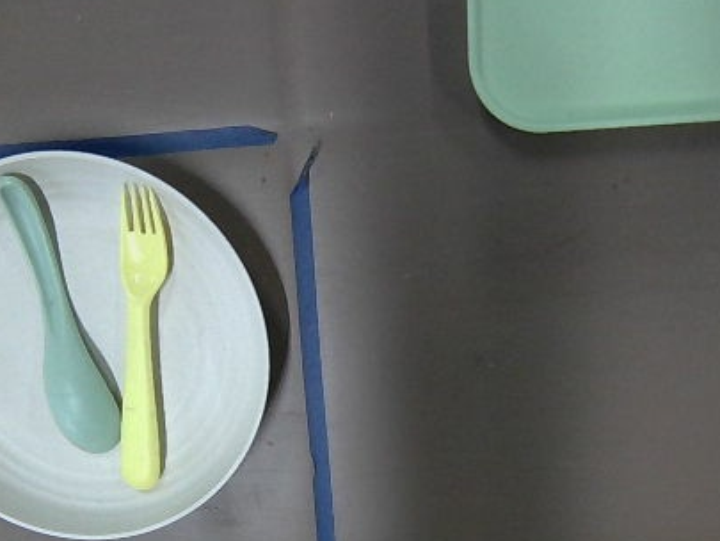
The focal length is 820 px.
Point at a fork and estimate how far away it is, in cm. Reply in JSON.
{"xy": [146, 258], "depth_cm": 41.5}
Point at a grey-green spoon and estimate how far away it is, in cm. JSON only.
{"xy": [82, 404], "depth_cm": 43.7}
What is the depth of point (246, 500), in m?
0.460
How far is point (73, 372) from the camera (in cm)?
43.4
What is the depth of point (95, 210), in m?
0.420
